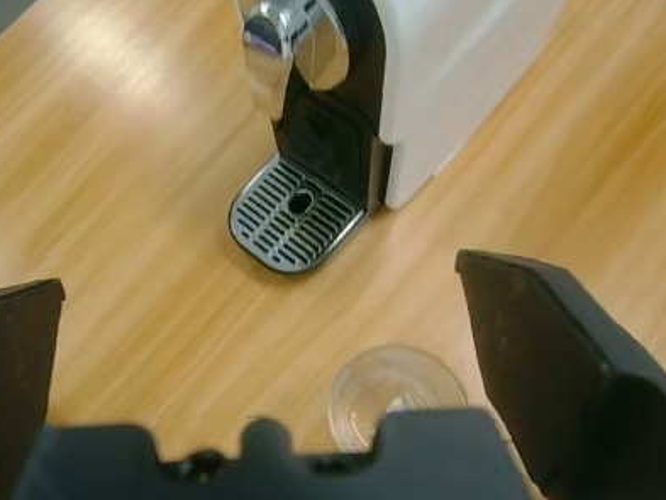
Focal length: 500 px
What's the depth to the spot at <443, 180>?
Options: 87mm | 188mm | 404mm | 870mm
404mm

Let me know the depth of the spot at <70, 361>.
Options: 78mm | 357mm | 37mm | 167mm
357mm

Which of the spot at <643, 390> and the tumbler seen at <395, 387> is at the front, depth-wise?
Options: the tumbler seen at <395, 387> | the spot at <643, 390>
the spot at <643, 390>

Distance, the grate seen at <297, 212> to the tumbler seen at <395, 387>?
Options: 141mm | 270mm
141mm

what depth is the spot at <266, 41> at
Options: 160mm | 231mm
231mm

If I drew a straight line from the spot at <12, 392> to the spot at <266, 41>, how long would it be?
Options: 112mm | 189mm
189mm

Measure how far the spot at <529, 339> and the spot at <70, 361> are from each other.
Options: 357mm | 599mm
357mm

